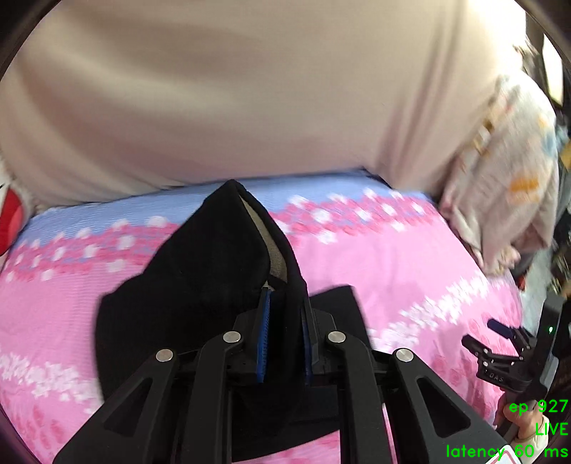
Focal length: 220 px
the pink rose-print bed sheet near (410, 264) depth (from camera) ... 40.3 cm
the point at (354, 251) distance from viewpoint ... 41.0 cm
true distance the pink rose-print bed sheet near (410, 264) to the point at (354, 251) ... 12.8 cm
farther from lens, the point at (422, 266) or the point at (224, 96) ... The point at (422, 266)
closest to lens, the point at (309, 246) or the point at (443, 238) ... The point at (309, 246)
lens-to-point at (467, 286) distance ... 37.6 cm
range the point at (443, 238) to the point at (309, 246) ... 38.8 cm
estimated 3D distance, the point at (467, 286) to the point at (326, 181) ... 44.0 cm
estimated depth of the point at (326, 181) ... 55.1 cm
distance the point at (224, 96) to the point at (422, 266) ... 48.2 cm
